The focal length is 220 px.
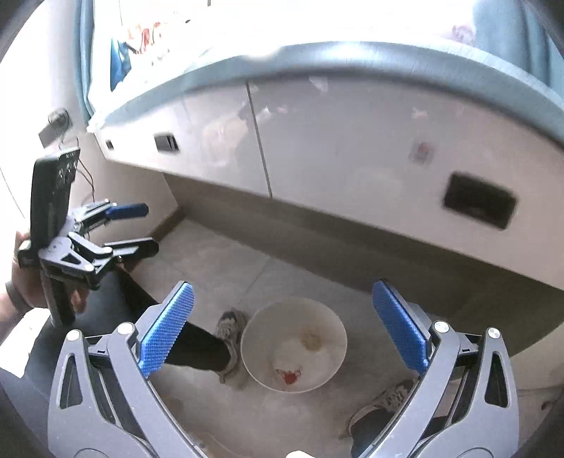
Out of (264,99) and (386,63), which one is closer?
(386,63)

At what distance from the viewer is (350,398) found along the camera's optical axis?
0.492 m

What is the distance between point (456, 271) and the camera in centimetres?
45.5

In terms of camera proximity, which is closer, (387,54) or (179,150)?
(387,54)

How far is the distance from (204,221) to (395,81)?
1.153 meters

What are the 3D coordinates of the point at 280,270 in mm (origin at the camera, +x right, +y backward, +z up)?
(-12, -907, -201)

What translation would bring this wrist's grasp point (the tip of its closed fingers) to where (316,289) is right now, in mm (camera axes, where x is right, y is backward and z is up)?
(129, -685, -224)

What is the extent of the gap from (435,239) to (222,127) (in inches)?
10.83

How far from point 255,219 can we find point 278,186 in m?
0.583

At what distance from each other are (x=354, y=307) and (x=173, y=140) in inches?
29.93

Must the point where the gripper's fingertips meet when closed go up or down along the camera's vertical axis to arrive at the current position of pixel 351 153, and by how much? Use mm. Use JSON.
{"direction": "up", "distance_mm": 99}

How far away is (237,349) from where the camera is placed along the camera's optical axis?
636 mm

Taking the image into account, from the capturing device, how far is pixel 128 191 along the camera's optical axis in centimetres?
93.8

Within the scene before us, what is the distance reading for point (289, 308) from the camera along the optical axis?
1.830 feet

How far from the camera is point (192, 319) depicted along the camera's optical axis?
2.562ft

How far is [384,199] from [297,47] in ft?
0.509

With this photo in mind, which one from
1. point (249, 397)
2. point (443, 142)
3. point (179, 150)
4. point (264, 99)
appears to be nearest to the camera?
point (443, 142)

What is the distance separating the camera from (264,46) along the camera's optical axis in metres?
0.130

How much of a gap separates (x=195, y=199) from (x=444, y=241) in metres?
1.063

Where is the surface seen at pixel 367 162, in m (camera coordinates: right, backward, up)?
(0.075, -0.180, 0.054)

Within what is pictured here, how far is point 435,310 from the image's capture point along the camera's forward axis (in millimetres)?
594

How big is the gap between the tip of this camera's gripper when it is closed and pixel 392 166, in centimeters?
13.3

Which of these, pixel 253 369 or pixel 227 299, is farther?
pixel 227 299

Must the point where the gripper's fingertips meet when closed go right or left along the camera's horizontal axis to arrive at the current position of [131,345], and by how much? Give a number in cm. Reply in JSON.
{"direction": "left", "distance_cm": 5.7}

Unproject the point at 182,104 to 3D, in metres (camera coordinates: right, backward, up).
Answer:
(-0.140, -0.249, 0.166)

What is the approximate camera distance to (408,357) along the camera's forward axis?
0.211ft

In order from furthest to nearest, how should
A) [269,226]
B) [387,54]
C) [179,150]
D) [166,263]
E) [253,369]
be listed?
[166,263], [269,226], [253,369], [179,150], [387,54]
